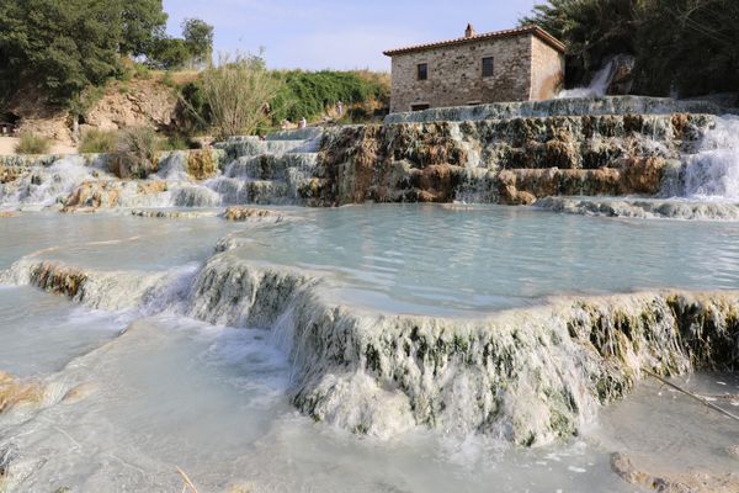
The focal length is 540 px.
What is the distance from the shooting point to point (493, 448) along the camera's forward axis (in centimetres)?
271

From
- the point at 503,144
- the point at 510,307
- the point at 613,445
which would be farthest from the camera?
the point at 503,144

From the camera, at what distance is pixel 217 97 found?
68.9 feet

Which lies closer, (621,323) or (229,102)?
(621,323)

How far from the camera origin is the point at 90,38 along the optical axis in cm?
2438

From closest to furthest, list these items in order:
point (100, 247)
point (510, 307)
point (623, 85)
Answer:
point (510, 307) → point (100, 247) → point (623, 85)

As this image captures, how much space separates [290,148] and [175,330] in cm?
1247

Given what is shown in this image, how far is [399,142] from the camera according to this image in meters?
12.9

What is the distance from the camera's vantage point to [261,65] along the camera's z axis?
70.7ft

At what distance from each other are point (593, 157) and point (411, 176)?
385cm

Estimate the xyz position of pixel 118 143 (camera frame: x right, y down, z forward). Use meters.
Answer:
(-7.87, -3.23, 16.86)

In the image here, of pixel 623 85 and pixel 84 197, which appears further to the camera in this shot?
pixel 623 85

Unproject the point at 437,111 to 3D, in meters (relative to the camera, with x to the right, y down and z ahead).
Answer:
(2.18, -4.29, 17.09)

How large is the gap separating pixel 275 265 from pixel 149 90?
24.9 m

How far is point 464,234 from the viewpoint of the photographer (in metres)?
6.82

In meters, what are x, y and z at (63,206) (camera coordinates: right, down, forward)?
(-7.70, -1.01, 13.51)

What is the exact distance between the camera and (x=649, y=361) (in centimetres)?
364

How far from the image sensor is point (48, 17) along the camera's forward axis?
23.7 meters

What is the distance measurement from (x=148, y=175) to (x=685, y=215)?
14.4 m

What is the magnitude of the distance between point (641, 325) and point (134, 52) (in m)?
31.8

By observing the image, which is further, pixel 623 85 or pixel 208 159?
pixel 623 85

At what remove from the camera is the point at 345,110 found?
29.2m

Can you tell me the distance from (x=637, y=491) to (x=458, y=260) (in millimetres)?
2938
